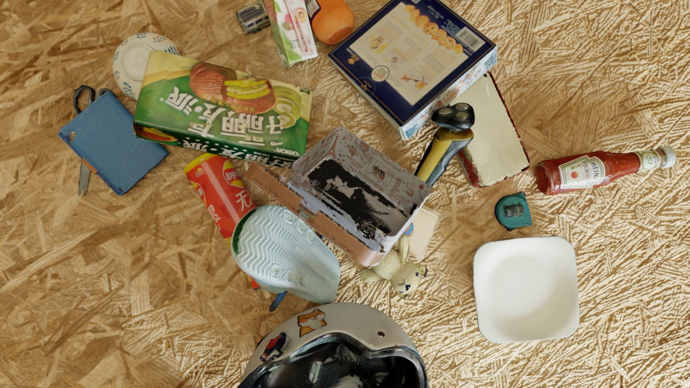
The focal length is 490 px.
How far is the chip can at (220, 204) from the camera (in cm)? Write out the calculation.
Opposite edges: (184, 168), (230, 245)
True span across the line of sight ≈ 13.7 cm
Span in pixels = √((230 − 184)² + (245 − 168)²) = 90 px
Distance = focal length × true span / span in pixels = 490 × 13.7 / 90 = 74.6 cm
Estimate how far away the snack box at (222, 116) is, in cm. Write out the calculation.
Opposite edges: (139, 91), (307, 133)
True span across the line of sight ≈ 25.2 cm
Span in pixels = √((307 − 139)² + (133 − 91)²) = 173 px
Distance = focal length × true span / span in pixels = 490 × 25.2 / 173 = 71.4 cm
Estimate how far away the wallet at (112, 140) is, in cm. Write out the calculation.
Opposite edges: (73, 93), (147, 172)
True span across the line of sight ≈ 16.8 cm
Span in pixels = √((147 − 73)² + (172 − 93)²) = 108 px
Distance = focal length × true span / span in pixels = 490 × 16.8 / 108 = 76.2 cm
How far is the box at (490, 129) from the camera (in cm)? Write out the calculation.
Opposite edges: (466, 89), (504, 179)
True span across the line of sight ≈ 15.0 cm
Span in pixels = √((504 − 466)² + (179 − 89)²) = 98 px
Distance = focal length × true span / span in pixels = 490 × 15.0 / 98 = 75.0 cm
